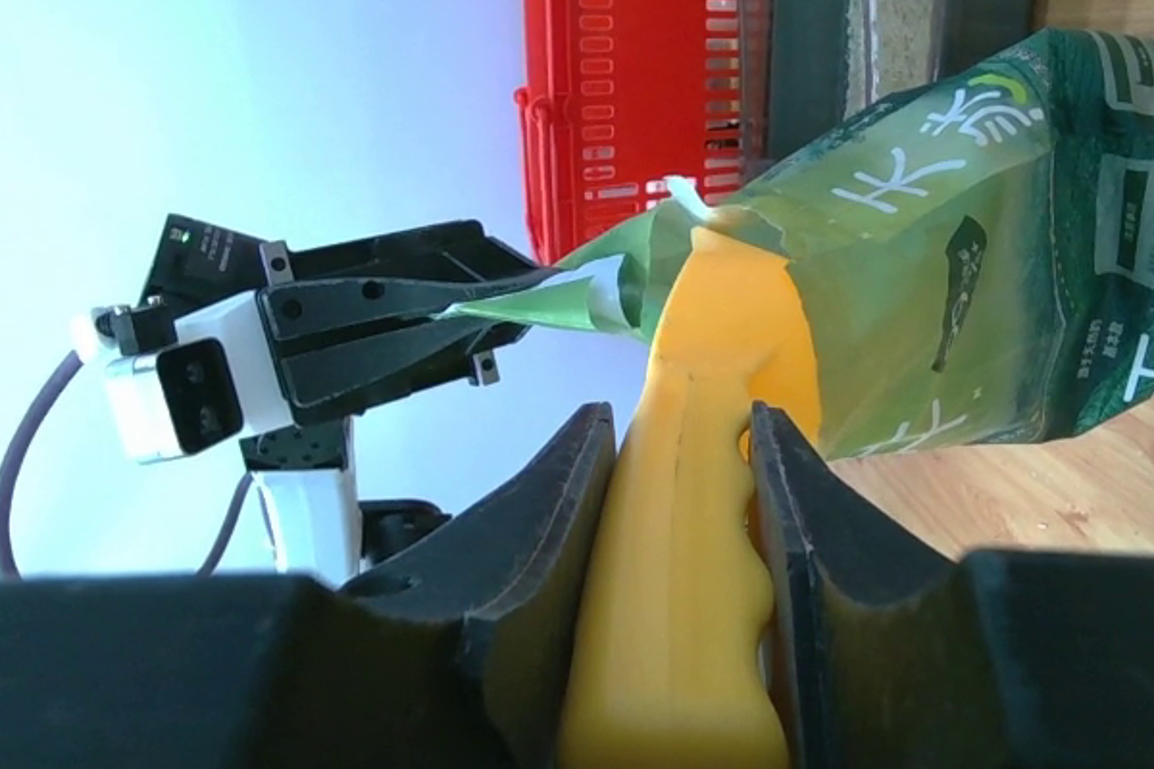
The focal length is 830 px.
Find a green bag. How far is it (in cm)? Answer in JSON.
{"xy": [1114, 210], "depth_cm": 26.0}
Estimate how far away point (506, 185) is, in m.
0.957
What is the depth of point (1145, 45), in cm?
26.6
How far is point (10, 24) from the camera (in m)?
0.794
